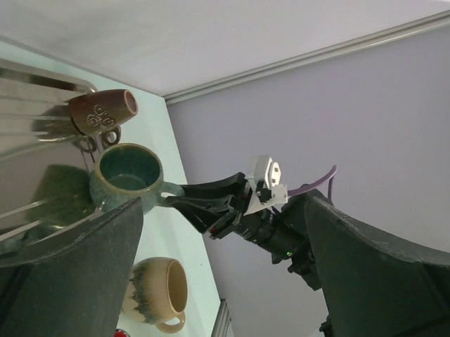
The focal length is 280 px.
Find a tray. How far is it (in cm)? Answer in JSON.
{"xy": [47, 161], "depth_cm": 35.8}
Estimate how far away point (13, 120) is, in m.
0.323
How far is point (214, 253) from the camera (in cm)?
97.1
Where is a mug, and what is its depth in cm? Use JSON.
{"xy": [155, 300], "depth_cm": 39.9}
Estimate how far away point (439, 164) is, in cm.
81.7
